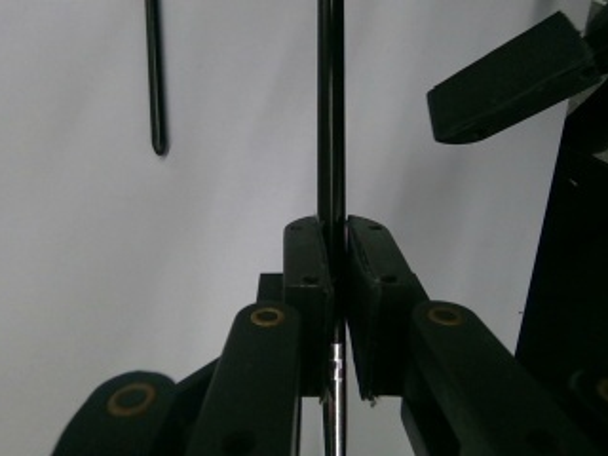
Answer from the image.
Along the camera's viewing axis, the thin black pen at [329, 114] is 8.9 cm out.
When the surface at [76, 107] and the surface at [517, 113] are compared by camera distance, the farther is the surface at [76, 107].
Of the two, the surface at [27, 118] and the surface at [331, 204], the one nearest the camera is the surface at [331, 204].
Measured from the camera, the surface at [92, 384] is 17.7 cm away.
The distance from the camera to the surface at [61, 105] is 19.8 cm.
The surface at [415, 266] has a depth from the camera of 20.6 cm.
